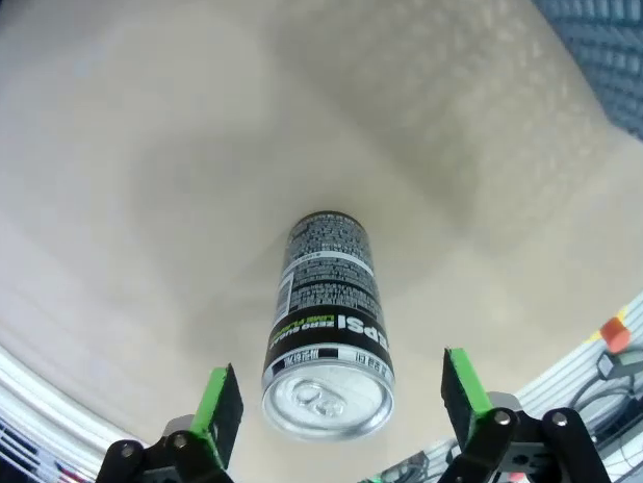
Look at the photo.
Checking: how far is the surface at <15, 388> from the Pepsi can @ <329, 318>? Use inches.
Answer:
20.0in
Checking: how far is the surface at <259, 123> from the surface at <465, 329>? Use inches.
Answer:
9.2in
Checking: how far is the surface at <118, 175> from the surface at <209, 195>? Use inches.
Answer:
2.8in
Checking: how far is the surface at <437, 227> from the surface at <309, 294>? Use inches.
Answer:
5.5in
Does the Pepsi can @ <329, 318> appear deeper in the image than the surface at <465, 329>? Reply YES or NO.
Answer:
NO
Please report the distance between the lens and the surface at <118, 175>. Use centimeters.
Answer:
23.9cm
